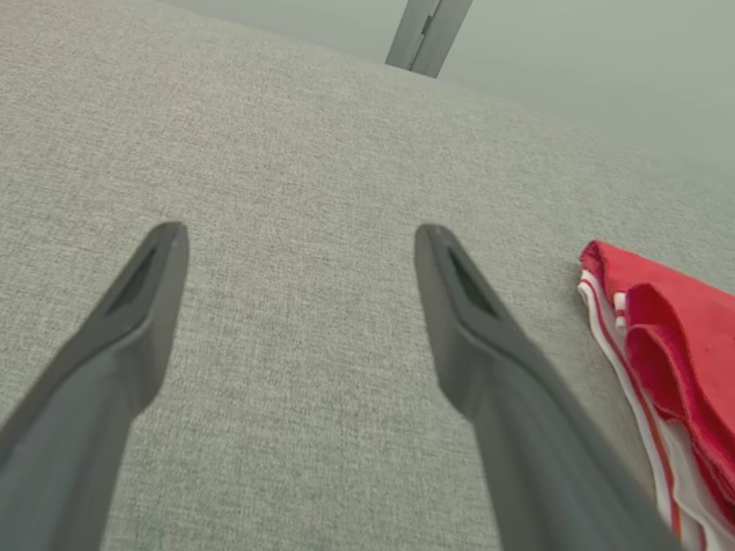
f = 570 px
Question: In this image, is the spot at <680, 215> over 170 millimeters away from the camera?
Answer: Yes

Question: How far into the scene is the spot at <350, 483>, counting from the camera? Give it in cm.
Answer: Approx. 18.5 centimeters

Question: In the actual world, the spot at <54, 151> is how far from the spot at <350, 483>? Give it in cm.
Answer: Approx. 18.4 centimeters

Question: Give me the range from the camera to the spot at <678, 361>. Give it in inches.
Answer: Approx. 8.9 inches

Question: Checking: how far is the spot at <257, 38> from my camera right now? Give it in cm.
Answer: Approx. 39.4 centimeters

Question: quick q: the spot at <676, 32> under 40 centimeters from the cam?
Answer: No

